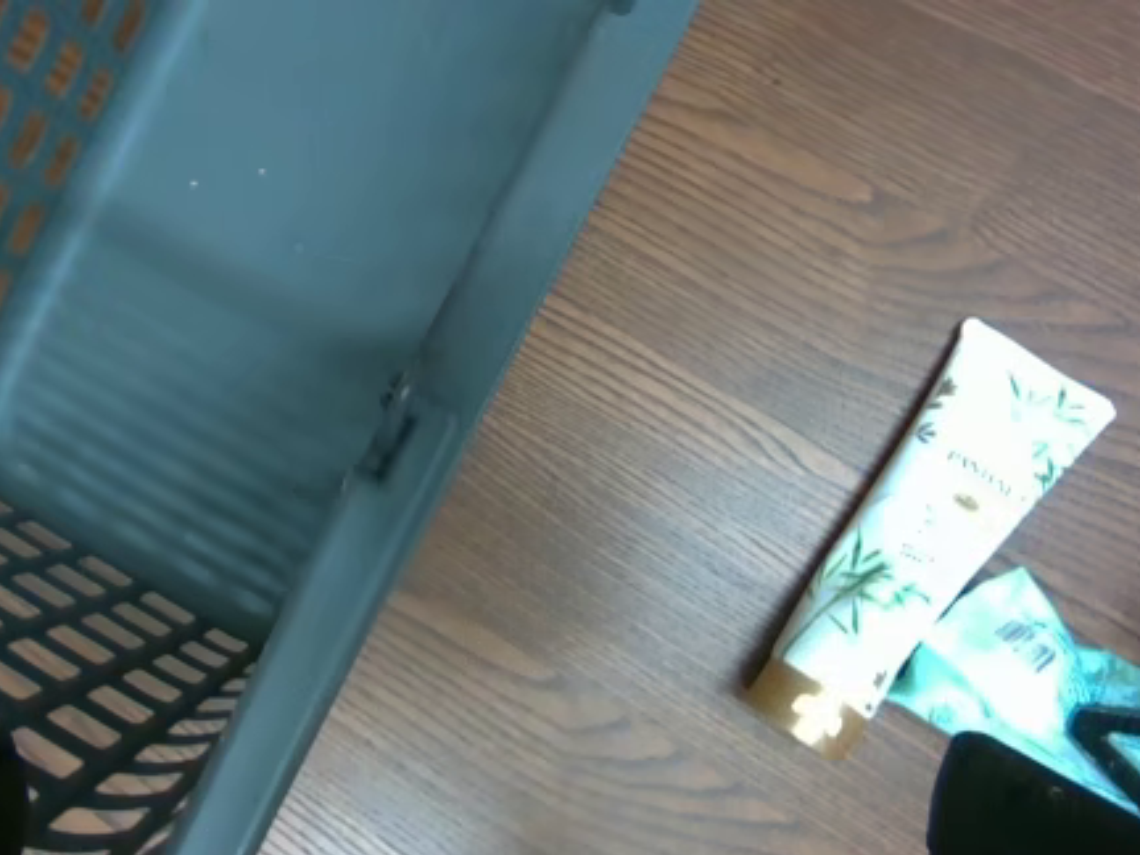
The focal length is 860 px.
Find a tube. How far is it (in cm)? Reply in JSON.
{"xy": [1009, 420], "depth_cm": 39.0}
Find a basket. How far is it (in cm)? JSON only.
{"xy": [88, 262], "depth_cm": 46.3}
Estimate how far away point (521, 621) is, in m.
0.43
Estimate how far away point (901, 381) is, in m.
0.41
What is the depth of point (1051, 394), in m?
0.40
